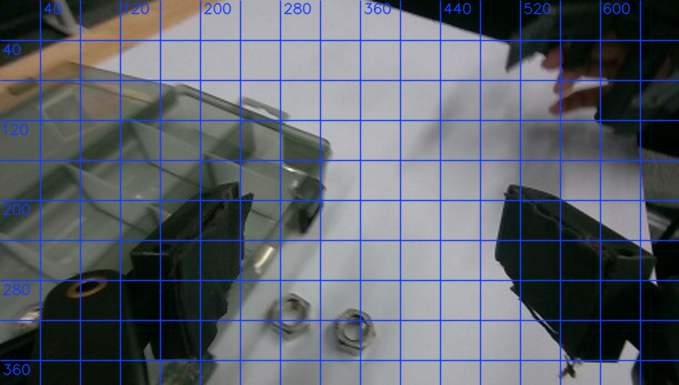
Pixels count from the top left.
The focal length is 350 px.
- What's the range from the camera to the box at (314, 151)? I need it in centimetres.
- Approx. 24.0 centimetres
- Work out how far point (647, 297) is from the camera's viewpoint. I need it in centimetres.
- Approx. 6.4 centimetres
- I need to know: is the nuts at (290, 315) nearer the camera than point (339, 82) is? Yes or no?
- Yes
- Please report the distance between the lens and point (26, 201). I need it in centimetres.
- Approx. 19.3 centimetres
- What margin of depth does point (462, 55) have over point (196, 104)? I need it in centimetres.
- Approx. 15.7 centimetres
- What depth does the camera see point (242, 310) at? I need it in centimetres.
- Approx. 20.1 centimetres
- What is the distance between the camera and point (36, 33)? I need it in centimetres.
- Approx. 148.9 centimetres
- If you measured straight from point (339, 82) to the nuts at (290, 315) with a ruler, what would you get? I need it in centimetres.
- Approx. 24.3 centimetres
